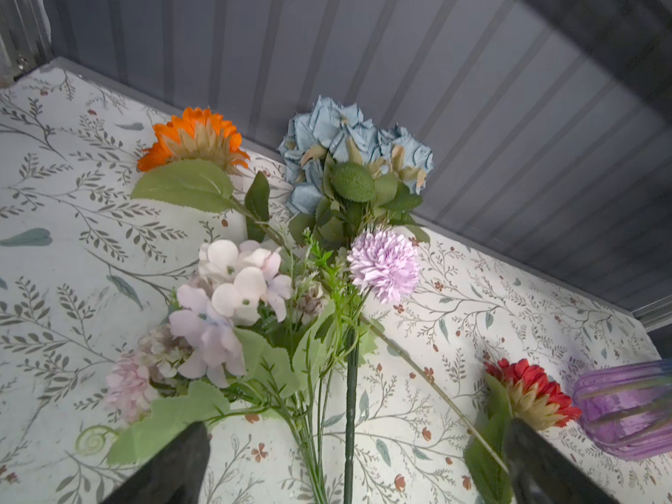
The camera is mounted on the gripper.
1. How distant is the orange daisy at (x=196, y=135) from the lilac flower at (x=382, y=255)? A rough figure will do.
22 cm
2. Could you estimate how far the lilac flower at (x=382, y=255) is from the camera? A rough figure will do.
23 cm
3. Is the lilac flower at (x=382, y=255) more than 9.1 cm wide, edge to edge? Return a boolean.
False
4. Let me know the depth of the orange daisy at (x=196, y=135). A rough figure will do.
29 cm
